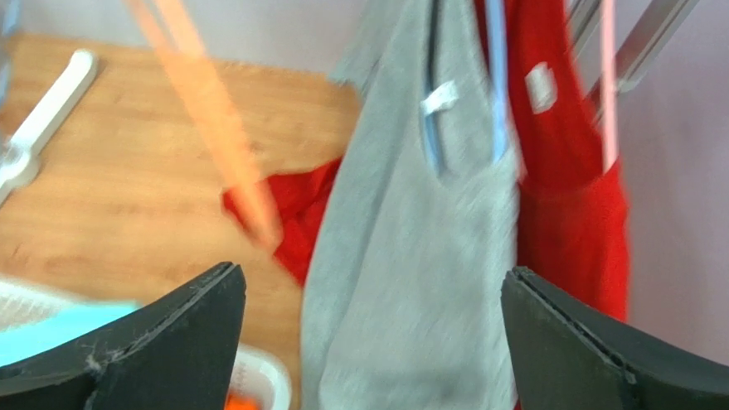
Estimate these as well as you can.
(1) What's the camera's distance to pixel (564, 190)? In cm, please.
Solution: 29.9 centimeters.
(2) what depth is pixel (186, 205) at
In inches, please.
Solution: 26.4 inches.
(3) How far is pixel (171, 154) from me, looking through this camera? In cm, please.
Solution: 70.5 centimeters.
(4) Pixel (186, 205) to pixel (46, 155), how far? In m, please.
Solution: 0.193 meters.
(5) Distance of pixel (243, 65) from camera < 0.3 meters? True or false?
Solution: False.
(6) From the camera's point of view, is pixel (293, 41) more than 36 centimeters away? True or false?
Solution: True.
